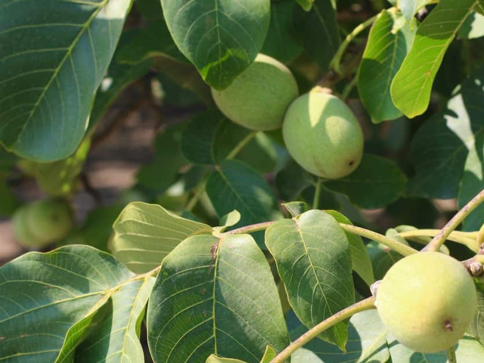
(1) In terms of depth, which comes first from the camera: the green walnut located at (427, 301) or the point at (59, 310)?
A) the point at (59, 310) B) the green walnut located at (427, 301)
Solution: B
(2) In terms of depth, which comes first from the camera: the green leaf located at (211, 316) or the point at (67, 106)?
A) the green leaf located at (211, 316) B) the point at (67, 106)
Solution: A
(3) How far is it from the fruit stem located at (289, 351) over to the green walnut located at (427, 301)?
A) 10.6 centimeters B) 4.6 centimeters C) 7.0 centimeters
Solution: C
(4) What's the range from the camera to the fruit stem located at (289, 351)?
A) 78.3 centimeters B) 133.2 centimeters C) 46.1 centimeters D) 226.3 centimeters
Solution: C
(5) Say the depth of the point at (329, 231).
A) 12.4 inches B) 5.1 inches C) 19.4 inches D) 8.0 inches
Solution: C
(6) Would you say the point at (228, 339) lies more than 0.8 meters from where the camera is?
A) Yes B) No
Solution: B
